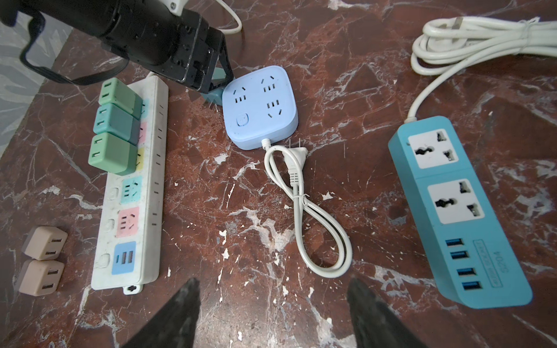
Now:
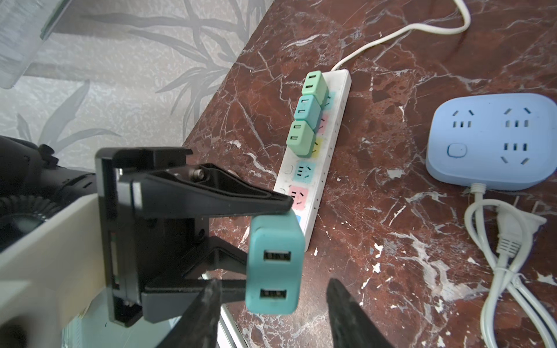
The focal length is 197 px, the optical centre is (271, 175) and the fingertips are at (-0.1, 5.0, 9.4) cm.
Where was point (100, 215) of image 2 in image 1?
out of view
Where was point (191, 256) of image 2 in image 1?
out of view
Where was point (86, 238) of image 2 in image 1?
out of view
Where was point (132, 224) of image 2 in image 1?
out of view
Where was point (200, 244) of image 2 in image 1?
out of view
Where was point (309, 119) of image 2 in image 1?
[114, 129]
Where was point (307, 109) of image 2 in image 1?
[106, 119]
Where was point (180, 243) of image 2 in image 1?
out of view
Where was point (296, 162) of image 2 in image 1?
[121, 183]
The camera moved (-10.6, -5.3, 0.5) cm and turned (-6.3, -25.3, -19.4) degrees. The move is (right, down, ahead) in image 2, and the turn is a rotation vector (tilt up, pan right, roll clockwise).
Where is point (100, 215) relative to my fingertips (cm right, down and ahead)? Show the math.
Same point in image 1: out of view, so can't triangulate
Depth ≈ 10.9 cm
Right of the camera = (x - centre x) × depth / focal length = (100 - 271) × 10.9 / 197 = -9.5 cm
Down from the camera = (y - centre y) × depth / focal length = (215 - 175) × 10.9 / 197 = 2.2 cm
From the fingertips = (right, down, depth) - fingertips = (-9.5, 2.2, 10.9) - (-0.1, 5.0, 9.4) = (-9.4, -2.8, 1.5) cm
If I closed now, would that point be between the fingertips? no
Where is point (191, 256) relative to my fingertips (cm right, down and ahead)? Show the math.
Same point in image 1: out of view, so can't triangulate
Depth ≈ 14.5 cm
Right of the camera ≈ -5.9 cm
Down from the camera ≈ 5.6 cm
From the fingertips = (right, down, depth) - fingertips = (-5.9, 5.6, 14.5) - (-0.1, 5.0, 9.4) = (-5.8, 0.6, 5.1) cm
If I closed now, would that point be between the fingertips? no
